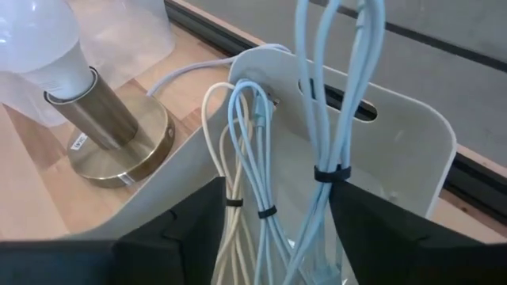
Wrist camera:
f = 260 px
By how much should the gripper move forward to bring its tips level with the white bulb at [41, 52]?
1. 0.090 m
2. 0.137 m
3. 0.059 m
3
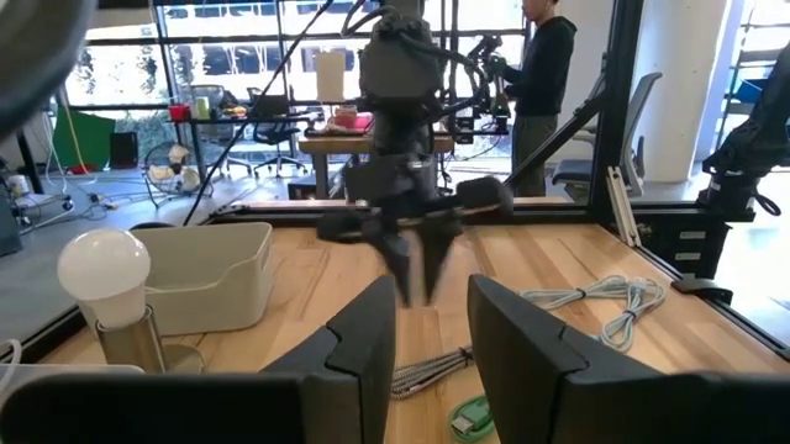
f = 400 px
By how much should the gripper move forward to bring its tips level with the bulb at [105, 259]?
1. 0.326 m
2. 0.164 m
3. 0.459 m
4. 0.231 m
2
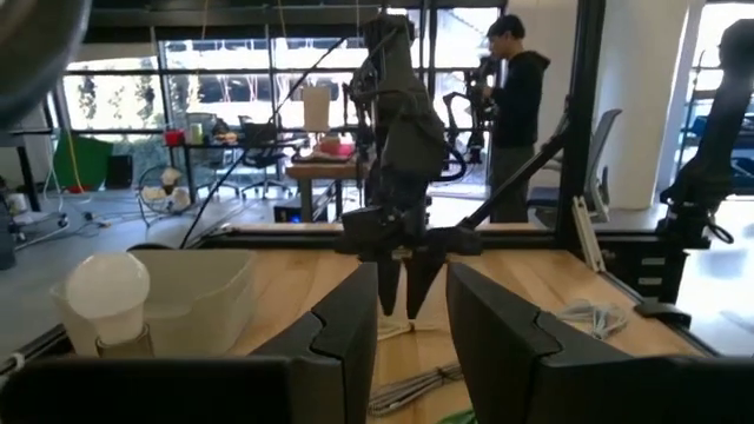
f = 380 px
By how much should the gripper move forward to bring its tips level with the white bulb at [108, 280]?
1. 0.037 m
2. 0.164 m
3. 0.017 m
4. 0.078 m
2
